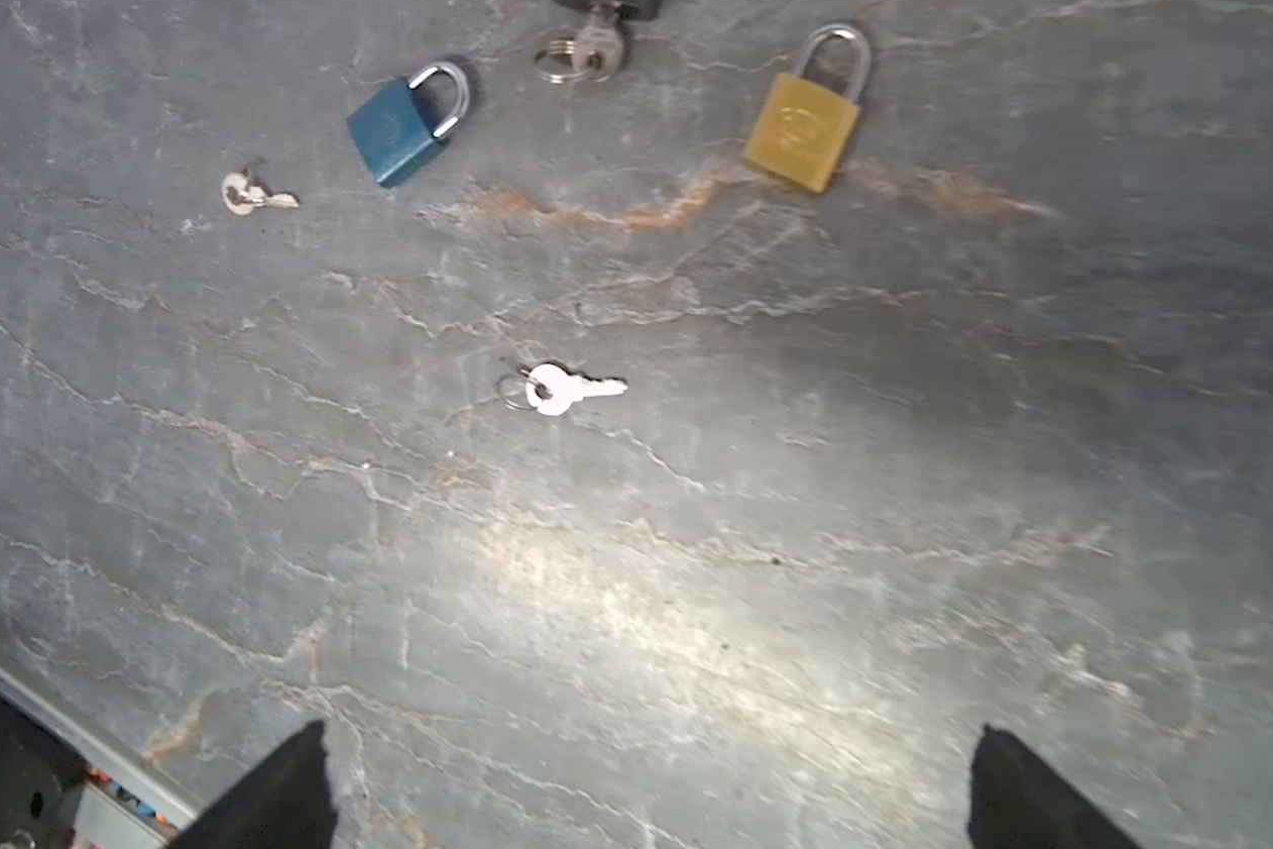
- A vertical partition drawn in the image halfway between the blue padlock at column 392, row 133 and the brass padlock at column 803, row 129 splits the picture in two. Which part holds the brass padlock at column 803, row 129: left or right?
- right
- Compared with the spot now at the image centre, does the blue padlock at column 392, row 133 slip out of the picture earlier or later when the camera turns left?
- later
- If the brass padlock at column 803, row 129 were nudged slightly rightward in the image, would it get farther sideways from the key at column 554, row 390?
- yes
